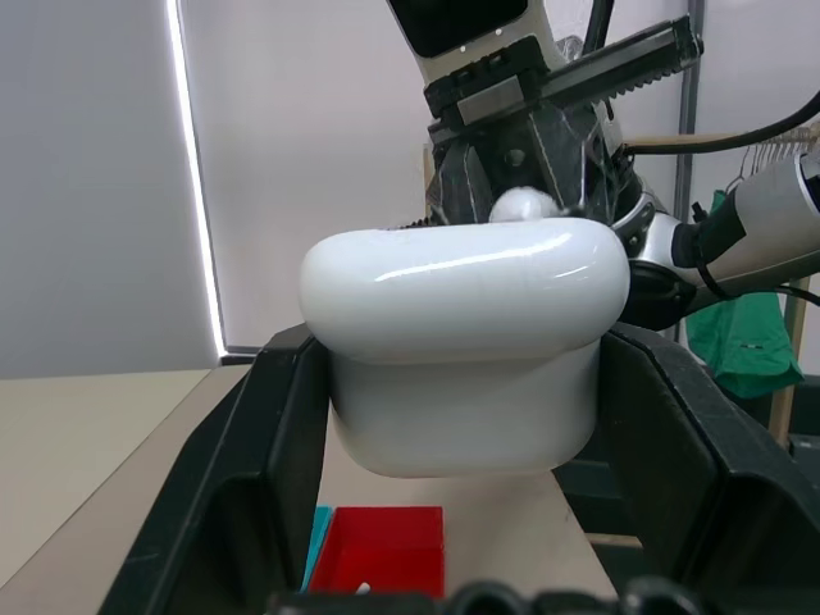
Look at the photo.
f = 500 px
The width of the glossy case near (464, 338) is 4.7 cm.
